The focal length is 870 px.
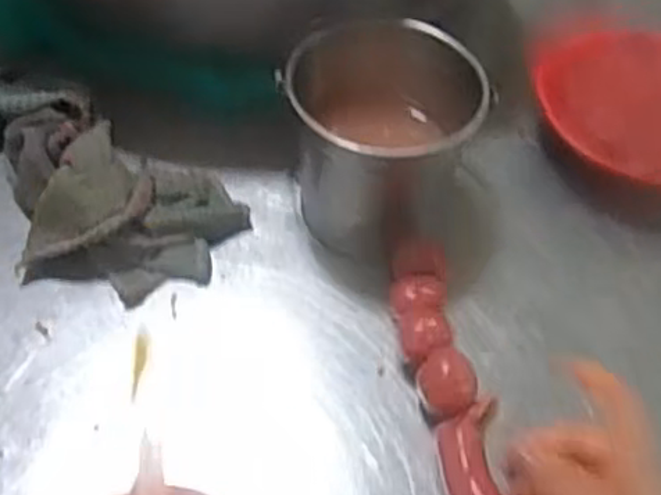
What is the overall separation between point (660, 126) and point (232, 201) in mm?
358

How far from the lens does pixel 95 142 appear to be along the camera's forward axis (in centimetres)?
59.9

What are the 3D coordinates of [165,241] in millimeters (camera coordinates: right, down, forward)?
(-117, -6, 624)

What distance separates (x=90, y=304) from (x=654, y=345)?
0.39m

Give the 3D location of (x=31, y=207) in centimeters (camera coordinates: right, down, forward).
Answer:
(-21.3, -3.0, 62.2)

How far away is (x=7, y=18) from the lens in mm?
721

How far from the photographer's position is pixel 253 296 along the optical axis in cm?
62.6

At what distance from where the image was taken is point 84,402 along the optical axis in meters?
0.57

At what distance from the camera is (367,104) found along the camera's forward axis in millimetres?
621

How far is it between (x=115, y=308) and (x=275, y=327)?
11.1cm

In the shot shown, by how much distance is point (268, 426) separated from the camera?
22.62 inches

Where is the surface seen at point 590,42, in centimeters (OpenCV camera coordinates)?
(22.5, -17.7, 72.9)

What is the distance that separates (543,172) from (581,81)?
0.304ft

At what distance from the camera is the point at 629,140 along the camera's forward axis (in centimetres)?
72.3

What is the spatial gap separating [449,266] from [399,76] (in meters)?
0.14

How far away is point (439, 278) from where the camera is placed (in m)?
0.61

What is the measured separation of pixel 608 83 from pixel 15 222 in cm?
49.2

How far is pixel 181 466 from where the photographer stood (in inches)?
21.66
